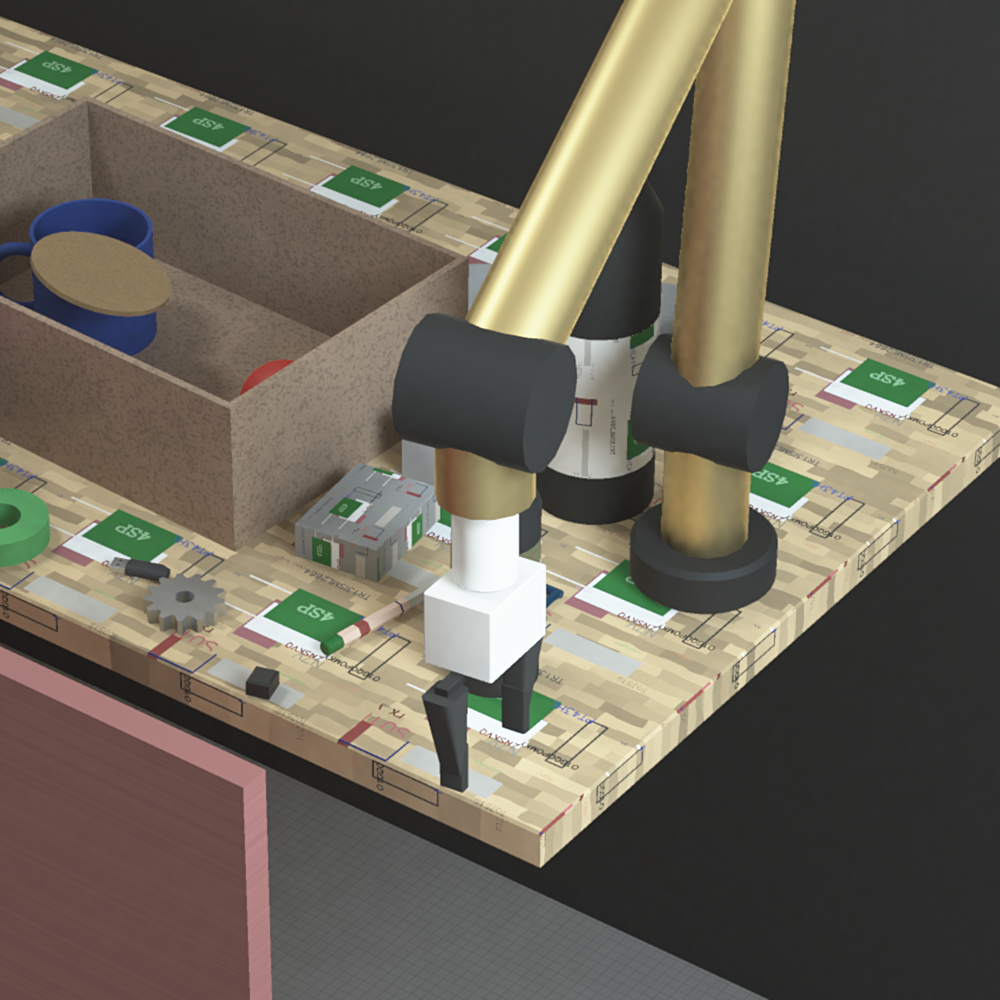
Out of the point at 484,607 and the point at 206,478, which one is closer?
the point at 484,607

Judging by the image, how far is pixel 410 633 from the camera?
287.7cm

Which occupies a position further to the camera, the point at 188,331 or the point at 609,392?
the point at 188,331

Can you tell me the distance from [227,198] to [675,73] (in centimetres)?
70.3

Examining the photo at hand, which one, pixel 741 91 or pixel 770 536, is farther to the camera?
pixel 770 536

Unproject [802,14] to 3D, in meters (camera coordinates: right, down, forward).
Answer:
(0.231, -0.371, 3.211)

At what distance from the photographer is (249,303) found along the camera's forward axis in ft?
10.57

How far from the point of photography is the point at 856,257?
3.29m

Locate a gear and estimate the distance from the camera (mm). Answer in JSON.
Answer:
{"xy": [184, 603], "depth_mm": 2883}

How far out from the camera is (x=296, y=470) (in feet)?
9.77

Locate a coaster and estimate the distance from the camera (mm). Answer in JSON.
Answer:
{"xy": [100, 274], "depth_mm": 3062}

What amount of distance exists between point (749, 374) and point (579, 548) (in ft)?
0.71

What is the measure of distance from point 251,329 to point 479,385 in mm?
772

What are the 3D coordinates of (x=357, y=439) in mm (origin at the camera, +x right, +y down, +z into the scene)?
(-103, -44, 3026)

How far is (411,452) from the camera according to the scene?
3013 millimetres

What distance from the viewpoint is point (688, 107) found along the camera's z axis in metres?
3.32

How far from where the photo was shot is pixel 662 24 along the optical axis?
2.56 metres

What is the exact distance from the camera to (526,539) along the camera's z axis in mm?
2753

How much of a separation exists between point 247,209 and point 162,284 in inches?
5.13
